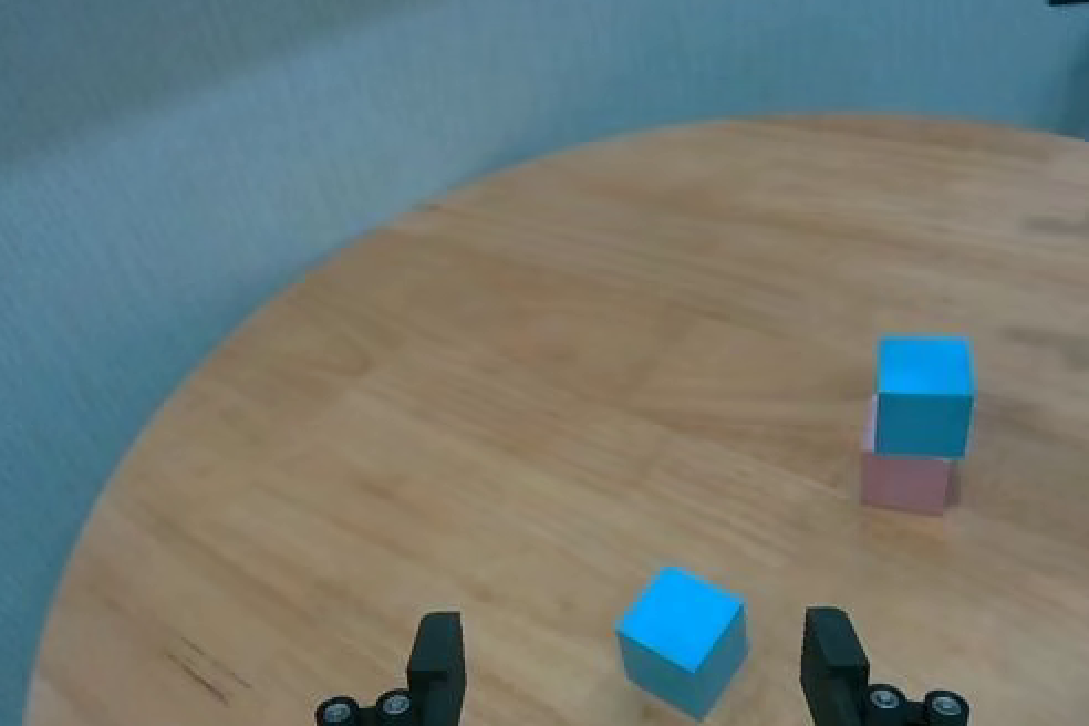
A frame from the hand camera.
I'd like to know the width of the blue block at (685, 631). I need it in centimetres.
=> 4.0 cm
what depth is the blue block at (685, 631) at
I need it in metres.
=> 0.267 m
